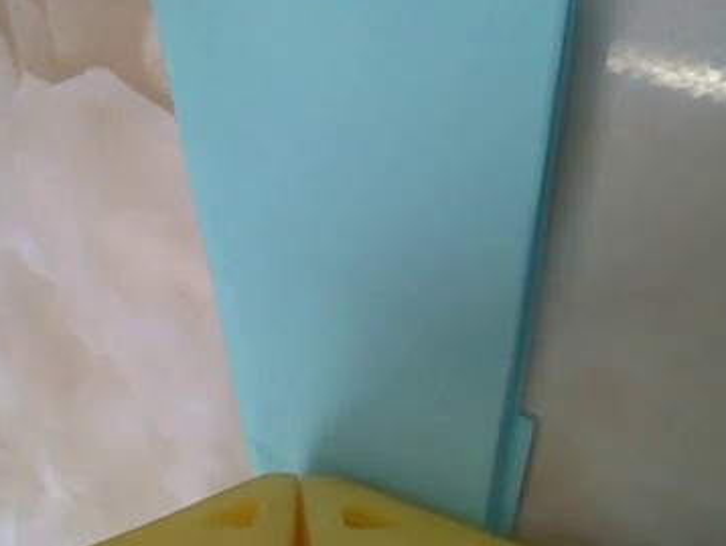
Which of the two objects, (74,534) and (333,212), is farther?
(74,534)

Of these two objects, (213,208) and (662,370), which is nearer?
(662,370)

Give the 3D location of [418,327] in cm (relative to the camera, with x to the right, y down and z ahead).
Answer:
(0.5, 0.5, 8.1)

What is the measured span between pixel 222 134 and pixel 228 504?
40 millimetres

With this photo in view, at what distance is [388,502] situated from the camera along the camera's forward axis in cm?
8.4

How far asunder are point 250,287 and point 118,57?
34 millimetres

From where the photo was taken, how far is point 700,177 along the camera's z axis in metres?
0.063

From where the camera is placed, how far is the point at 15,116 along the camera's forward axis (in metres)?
0.112

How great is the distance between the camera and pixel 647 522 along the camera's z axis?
71 millimetres

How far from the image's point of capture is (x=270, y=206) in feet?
0.290

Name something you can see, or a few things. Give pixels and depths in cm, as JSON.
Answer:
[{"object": "long flat panel", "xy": [366, 124], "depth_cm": 8.0}]

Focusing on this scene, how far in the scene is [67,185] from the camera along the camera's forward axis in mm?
108

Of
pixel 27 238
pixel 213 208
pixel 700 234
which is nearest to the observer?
pixel 700 234

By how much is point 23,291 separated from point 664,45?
3.75 inches

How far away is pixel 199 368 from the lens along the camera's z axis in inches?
3.89

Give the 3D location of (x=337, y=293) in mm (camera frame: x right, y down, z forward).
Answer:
(-3, 2, 85)

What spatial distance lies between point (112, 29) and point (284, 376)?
49 millimetres

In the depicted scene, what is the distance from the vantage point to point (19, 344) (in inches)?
4.75
